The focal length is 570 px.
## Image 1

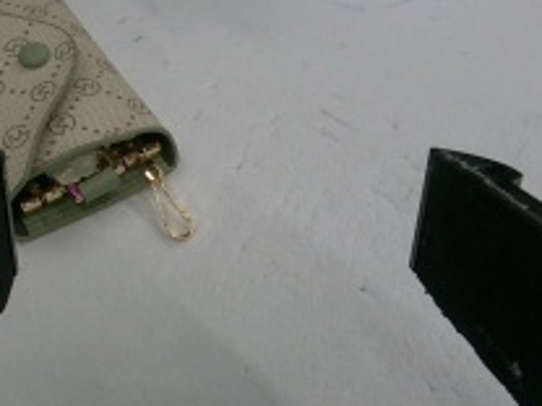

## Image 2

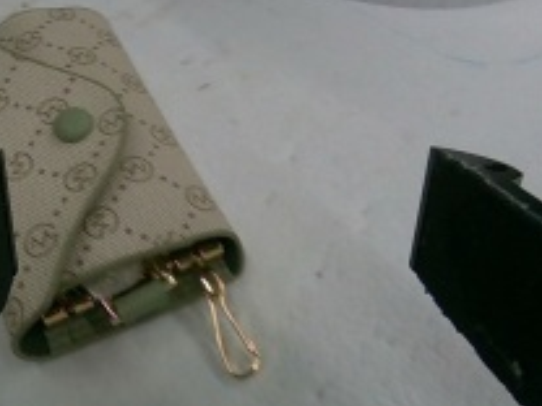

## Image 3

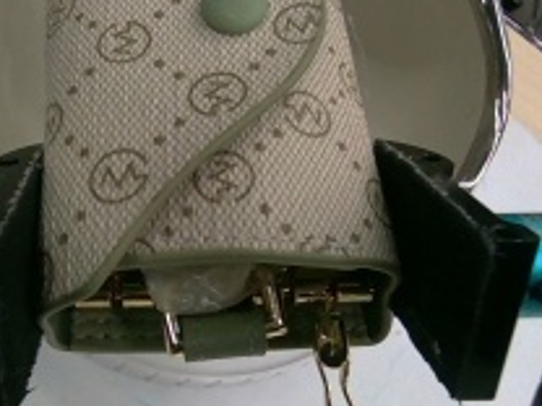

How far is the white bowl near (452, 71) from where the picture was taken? Somewhere near 12.8 cm.
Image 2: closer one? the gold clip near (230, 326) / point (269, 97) That would be the gold clip near (230, 326).
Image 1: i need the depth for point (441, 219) The camera is 10.9 cm from point (441, 219).
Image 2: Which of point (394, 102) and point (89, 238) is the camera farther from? The more distant is point (394, 102).
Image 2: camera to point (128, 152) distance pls Approximately 14.3 cm.
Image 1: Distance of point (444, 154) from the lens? About 10.8 cm from the camera.
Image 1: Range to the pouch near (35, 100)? Looks like 16.3 cm.
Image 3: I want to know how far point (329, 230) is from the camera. Its depth is about 9.1 cm.
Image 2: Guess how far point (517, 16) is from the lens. Point (517, 16) sits about 24.3 cm away.
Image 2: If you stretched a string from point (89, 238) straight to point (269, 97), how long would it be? Around 9.3 cm, point to point.
